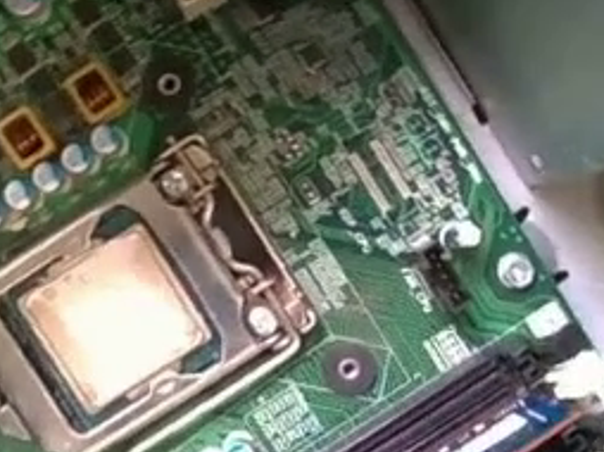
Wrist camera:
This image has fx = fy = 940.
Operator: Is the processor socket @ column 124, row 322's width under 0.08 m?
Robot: Yes
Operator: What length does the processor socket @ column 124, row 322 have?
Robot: 0.068 m
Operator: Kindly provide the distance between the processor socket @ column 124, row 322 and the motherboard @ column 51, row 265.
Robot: 0.020 m
